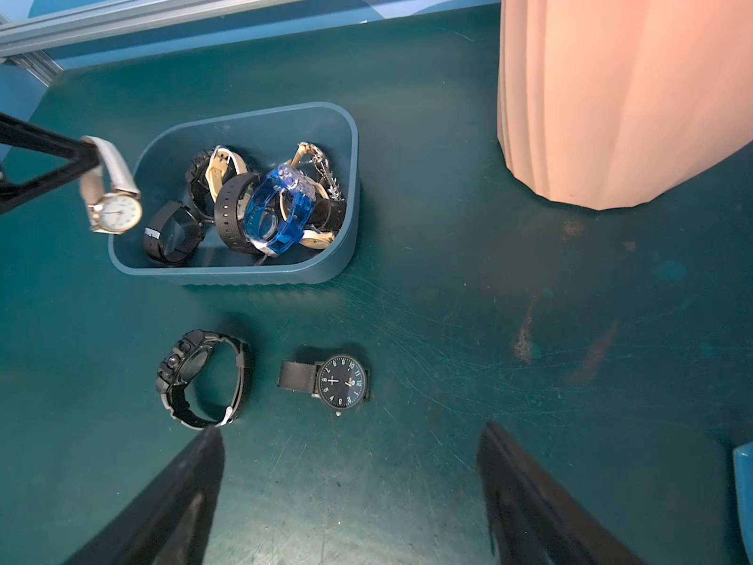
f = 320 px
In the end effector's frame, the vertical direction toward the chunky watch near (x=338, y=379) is down.
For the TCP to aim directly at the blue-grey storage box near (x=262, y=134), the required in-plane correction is 8.6 cm left and 5.9 cm up.
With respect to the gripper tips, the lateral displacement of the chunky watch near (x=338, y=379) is 0.4 cm left.
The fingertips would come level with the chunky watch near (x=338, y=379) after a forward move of 12.9 cm.
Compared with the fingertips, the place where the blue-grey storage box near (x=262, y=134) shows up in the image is higher.
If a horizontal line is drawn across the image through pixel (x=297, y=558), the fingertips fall above it.
